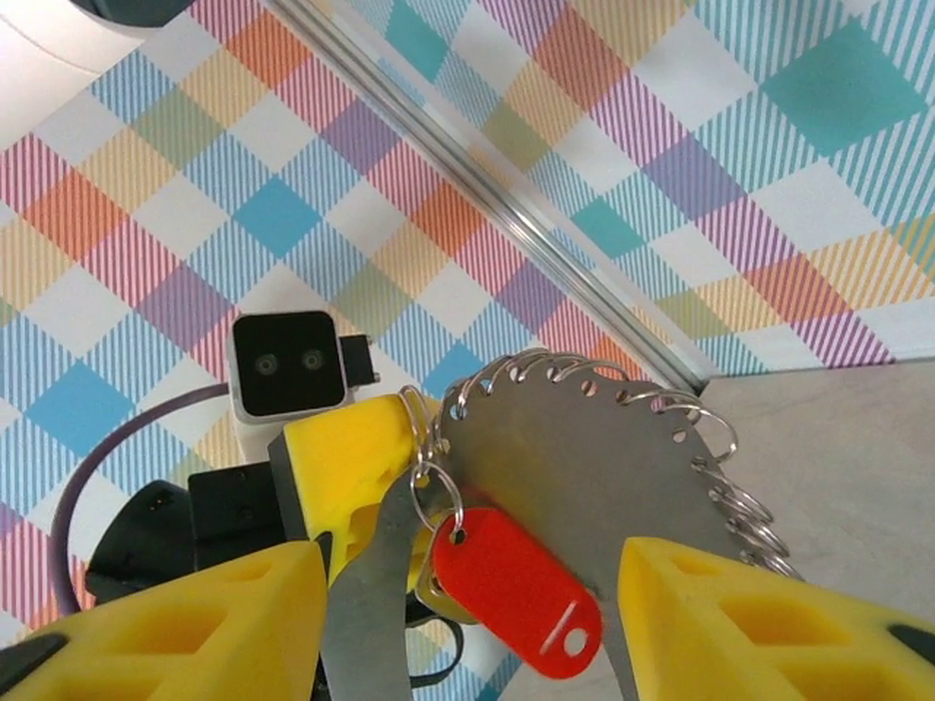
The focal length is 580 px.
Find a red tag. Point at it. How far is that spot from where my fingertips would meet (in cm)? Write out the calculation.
Where the fingertips would meet: pixel (469, 568), depth ≈ 9.3 cm
Red tag: pixel (498, 573), depth ≈ 14.6 cm
Ahead = object depth − fingertip depth = 14.6 − 9.3 = 5.3 cm
Right of the fingertips ≈ 0.8 cm
Down from the fingertips ≈ 2.1 cm
Straight-line distance = √(ahead² + right² + down²) = √(5.3² + 0.8² + 2.1²) = 5.8 cm
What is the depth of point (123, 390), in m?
0.720
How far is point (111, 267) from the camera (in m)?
0.731
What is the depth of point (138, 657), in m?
0.061
